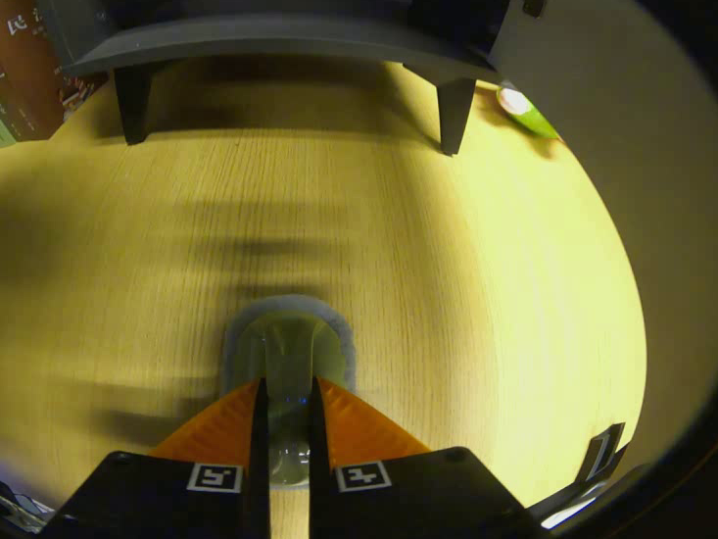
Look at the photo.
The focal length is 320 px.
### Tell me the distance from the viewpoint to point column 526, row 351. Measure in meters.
0.219 meters

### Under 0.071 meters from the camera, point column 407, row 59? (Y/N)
N

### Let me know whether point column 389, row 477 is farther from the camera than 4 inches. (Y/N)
N

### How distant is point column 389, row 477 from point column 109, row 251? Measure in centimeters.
24.1 centimeters

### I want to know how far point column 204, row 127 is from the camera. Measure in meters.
0.251 meters

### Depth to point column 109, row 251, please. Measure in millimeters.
186 millimeters

